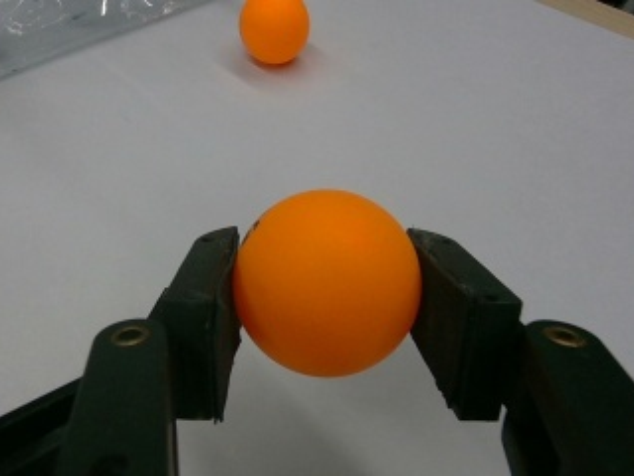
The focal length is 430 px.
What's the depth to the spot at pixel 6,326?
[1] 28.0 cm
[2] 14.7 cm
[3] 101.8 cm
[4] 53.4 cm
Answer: [2] 14.7 cm
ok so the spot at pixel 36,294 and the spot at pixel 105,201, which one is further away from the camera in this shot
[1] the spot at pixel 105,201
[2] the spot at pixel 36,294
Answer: [1] the spot at pixel 105,201
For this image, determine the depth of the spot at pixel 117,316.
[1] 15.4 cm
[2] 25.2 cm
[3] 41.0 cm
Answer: [1] 15.4 cm
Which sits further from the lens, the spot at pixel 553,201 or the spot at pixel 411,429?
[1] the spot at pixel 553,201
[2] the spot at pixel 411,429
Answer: [1] the spot at pixel 553,201
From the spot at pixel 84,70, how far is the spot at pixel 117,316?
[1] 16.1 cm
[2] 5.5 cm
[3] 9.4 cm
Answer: [1] 16.1 cm
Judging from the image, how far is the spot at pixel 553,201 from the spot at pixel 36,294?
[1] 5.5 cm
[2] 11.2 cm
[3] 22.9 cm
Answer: [3] 22.9 cm
